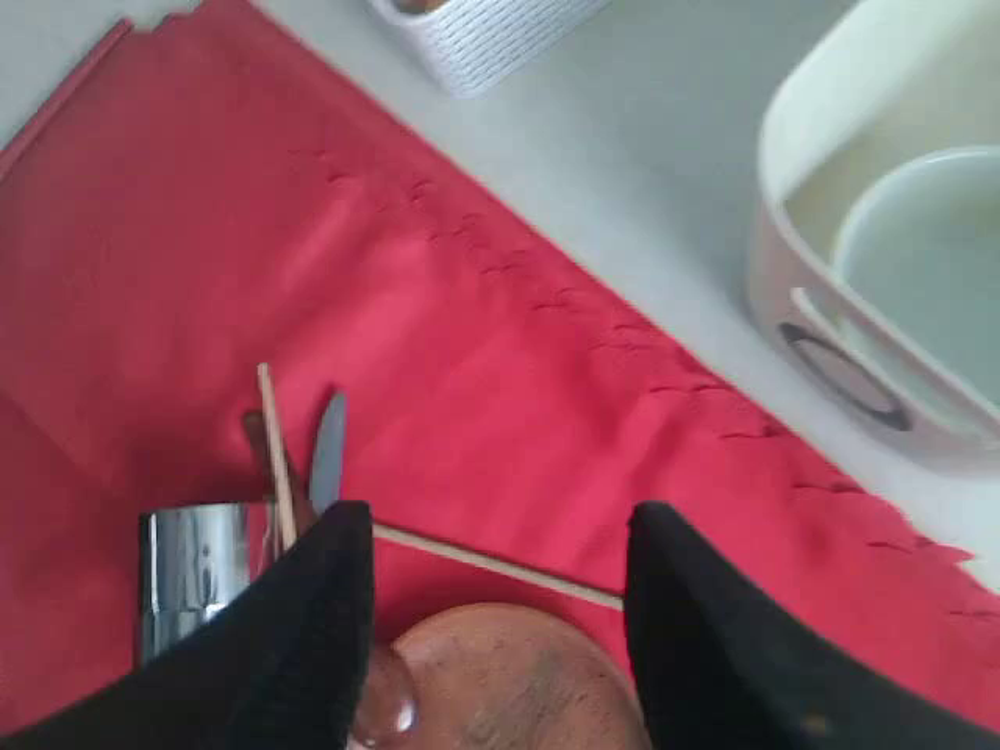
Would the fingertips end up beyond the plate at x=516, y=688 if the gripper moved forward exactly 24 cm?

Yep.

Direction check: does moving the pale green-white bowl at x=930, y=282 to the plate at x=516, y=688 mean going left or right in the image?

Left.

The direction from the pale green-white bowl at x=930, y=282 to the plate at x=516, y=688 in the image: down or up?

Down.

